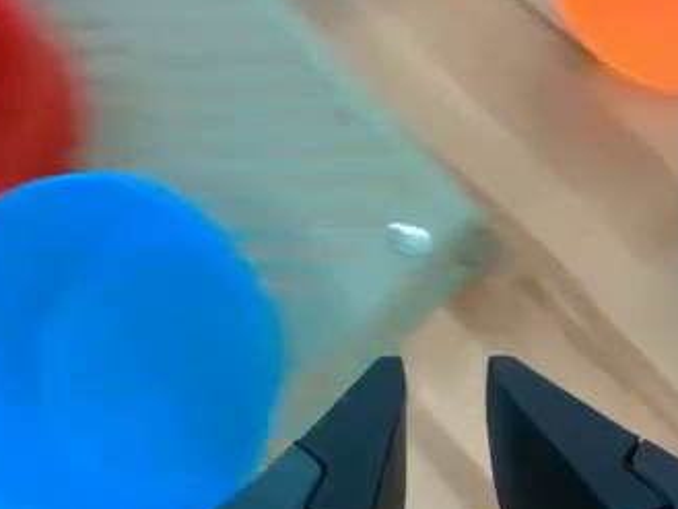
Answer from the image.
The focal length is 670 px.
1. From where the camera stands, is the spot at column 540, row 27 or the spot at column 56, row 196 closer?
The spot at column 56, row 196 is nearer.
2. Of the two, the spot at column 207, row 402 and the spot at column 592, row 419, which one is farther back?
It would be the spot at column 207, row 402.
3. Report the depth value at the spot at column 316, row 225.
The depth is 233 mm.
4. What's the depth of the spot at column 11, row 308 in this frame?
It's roughly 225 mm from the lens.
